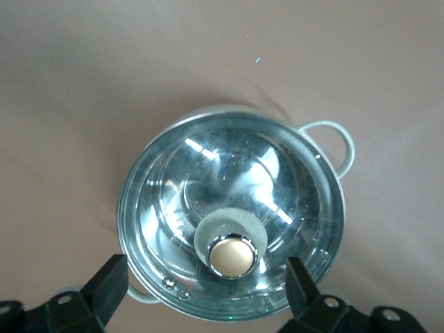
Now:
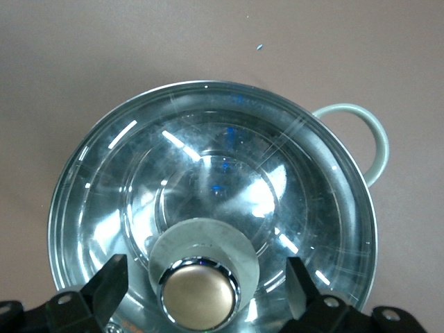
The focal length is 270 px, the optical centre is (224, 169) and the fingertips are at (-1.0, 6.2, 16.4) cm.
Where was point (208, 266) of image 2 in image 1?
[236, 238]
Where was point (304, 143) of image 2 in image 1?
[295, 149]
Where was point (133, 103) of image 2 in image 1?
[170, 130]
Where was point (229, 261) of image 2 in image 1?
[249, 234]
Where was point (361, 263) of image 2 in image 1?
[335, 227]
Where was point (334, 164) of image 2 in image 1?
[316, 164]
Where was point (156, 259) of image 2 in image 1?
[200, 236]
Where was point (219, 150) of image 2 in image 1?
[227, 151]
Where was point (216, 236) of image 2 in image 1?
[238, 218]
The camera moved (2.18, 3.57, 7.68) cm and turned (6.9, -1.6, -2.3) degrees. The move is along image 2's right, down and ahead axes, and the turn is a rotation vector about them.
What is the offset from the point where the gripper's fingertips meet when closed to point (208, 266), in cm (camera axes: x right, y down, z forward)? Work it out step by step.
Same point in image 1: (236, 238)
Lens distortion: small
Corrected for the turn = (236, 238) rotated by (-6.9, 1.6, 2.3) degrees = (241, 275)
Parallax in x = 241 − 208 = 33 px
Pixels from centre = 241 − 224 = 17 px
Depth = (focal length × move right − pixels from centre × move ahead) ÷ parallax = (270 × 2.18 − 17 × 7.68) ÷ 33 = (588.6 − 130.56) ÷ 33 = 458.04 ÷ 33 = 13.9 cm
Right of the camera = (x − centre x) × depth ÷ focal length = (208 − 224) × 13.9 ÷ 270 = -0.8 cm
Down from the camera = (y − centre y) × depth ÷ focal length = (266 − 169) × 13.9 ÷ 270 = 5.0 cm
Offset = (right, down, depth) − fingertips = (-0.8, 5.0, 13.9) − (-1.0, 6.2, 16.4) = (0.2, -1.2, -2.5) cm
Would closing now pinch that exact spot? maybe
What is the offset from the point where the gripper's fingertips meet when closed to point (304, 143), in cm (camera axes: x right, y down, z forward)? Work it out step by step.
Same point in image 1: (295, 149)
Lens distortion: small
Corrected for the turn = (295, 149) rotated by (-6.9, 1.6, 2.3) degrees = (303, 185)
Parallax in y = 185 − 143 = 42 px
Pixels from centre = 185 − 169 = 16 px
Depth = (focal length × move down − pixels from centre × move ahead) ÷ parallax = (270 × 3.57 − 16 × 7.68) ÷ 42 = (963.9 − 122.88) ÷ 42 = 841.02 ÷ 42 = 20.0 cm
Right of the camera = (x − centre x) × depth ÷ focal length = (304 − 224) × 20.0 ÷ 270 = 5.9 cm
Down from the camera = (y − centre y) × depth ÷ focal length = (143 − 169) × 20.0 ÷ 270 = -1.9 cm
Offset = (right, down, depth) − fingertips = (5.9, -1.9, 20.0) − (-1.0, 6.2, 16.4) = (6.9, -8.1, 3.6) cm
Would closing now pinch that exact spot? no
